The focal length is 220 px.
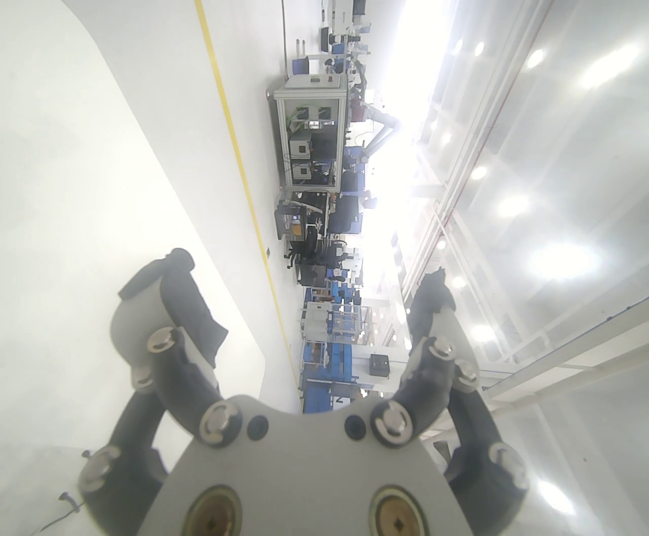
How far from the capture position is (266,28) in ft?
8.301

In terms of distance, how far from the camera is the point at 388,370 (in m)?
5.332

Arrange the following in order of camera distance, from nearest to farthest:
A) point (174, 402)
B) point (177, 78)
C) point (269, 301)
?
point (174, 402) < point (177, 78) < point (269, 301)

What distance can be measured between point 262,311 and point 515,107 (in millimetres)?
6377

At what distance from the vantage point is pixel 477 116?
5188 mm

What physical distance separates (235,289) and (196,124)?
1.298m

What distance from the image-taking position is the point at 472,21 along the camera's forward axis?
503.5cm

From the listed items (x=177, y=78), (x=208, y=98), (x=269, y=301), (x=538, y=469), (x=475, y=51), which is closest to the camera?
(x=177, y=78)

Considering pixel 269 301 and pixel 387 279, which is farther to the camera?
pixel 387 279

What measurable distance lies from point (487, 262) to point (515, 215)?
1.115 metres

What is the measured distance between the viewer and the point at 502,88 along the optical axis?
473.2cm

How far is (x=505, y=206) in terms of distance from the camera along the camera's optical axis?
15.884 ft

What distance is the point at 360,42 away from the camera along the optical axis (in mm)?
5084

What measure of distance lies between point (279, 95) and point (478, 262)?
5522 millimetres

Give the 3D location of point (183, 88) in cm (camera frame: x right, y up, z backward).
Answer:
(-76.2, 105.4, -134.6)

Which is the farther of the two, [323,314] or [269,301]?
[323,314]

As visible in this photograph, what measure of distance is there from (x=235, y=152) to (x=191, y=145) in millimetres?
608

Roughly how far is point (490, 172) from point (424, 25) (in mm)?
3631

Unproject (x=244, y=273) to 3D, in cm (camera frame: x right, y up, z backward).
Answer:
(-68.4, -7.8, -228.8)

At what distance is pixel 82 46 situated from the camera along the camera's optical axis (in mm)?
228

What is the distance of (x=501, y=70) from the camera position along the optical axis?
4.652 m

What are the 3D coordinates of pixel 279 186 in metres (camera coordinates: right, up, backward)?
(-0.481, 1.176, -3.343)

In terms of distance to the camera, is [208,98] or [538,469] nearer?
[208,98]
